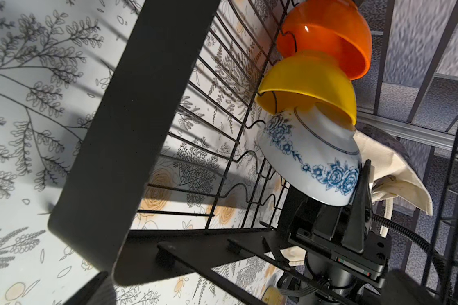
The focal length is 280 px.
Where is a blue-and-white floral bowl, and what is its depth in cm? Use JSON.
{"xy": [309, 145], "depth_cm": 23.5}
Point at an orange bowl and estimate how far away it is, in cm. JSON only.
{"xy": [325, 24], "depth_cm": 26.5}
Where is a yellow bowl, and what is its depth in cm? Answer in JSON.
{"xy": [306, 79], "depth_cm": 26.0}
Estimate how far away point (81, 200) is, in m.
0.128
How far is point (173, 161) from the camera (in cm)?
23.6
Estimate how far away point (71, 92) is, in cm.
14.9
